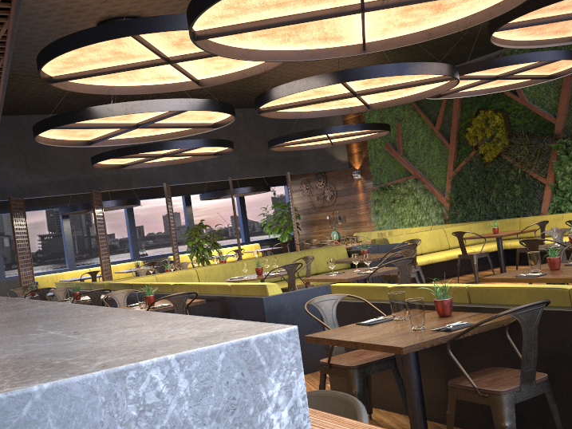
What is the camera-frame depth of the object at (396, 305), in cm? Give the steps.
Edge pixels: (396, 290), (399, 320)
Real span parallel to the image plane ≈ 18.8 cm
Span in the image = √((399 - 396)² + (320 - 290)²) = 30 px
Focal length ≈ 710 px
Depth = focal length × real span / span in the image = 710 × 18.8 / 30 = 444.9 cm
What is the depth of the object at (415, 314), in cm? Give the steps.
Edge pixels: (414, 297), (418, 331)
Real span parallel to the image plane ≈ 18.9 cm
Span in the image = √((418 - 414)² + (331 - 297)²) = 34 px
Depth = focal length × real span / span in the image = 710 × 18.9 / 34 = 394.7 cm
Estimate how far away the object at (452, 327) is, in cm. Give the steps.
Edge pixels: (433, 330), (472, 323)
Real span parallel to the image plane ≈ 22.5 cm
Span in the image = √((472 - 433)² + (330 - 323)²) = 40 px
Depth = focal length × real span / span in the image = 710 × 22.5 / 40 = 399.4 cm
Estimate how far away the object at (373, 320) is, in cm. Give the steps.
Edge pixels: (357, 325), (392, 316)
Real span parallel to the image plane ≈ 23.3 cm
Span in the image = √((392 - 357)² + (325 - 316)²) = 36 px
Depth = focal length × real span / span in the image = 710 × 23.3 / 36 = 459.5 cm
